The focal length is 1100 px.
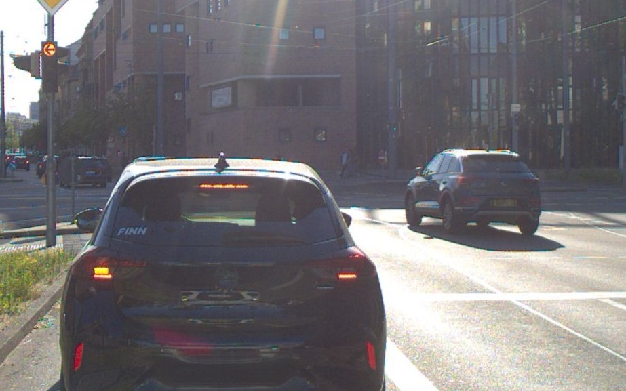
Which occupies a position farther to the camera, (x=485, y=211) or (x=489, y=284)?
(x=485, y=211)

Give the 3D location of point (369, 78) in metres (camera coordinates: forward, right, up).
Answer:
(75.08, 3.84, 7.66)

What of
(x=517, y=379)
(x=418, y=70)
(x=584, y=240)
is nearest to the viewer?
(x=517, y=379)

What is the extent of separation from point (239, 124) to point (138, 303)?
70631mm

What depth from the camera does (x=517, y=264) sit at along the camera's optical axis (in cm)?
1540

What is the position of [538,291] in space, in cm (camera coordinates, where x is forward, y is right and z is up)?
(1233, 248, -100)

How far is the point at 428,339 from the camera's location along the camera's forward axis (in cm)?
917

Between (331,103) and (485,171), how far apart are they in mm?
56729

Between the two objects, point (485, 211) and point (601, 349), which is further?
point (485, 211)

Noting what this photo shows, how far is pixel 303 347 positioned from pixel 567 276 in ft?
29.8

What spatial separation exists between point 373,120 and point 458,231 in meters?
54.5

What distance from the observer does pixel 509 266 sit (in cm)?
1506

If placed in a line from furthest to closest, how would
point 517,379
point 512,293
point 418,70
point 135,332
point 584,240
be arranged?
point 418,70 → point 584,240 → point 512,293 → point 517,379 → point 135,332

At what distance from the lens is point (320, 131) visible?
250 feet

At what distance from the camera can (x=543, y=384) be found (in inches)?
295

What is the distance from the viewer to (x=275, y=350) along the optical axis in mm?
5244

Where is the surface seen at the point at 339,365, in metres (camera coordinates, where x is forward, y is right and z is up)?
(5.41, 0.13, -0.79)

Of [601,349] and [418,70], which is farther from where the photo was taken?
[418,70]

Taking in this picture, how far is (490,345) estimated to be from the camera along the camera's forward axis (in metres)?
8.85

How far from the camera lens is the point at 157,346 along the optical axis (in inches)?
204

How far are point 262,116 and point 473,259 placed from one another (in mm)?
59113

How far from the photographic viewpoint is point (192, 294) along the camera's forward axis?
524 cm

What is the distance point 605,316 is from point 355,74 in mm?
64869
